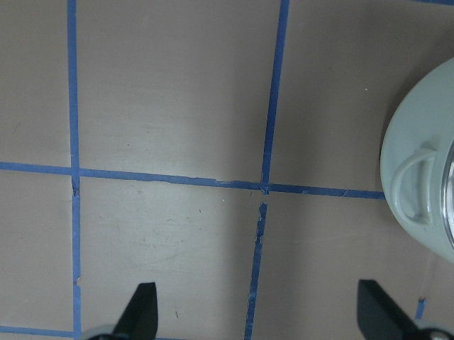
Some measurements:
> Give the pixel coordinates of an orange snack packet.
I can't answer that: there isn't an orange snack packet in the photo.
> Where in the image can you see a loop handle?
(x=415, y=195)
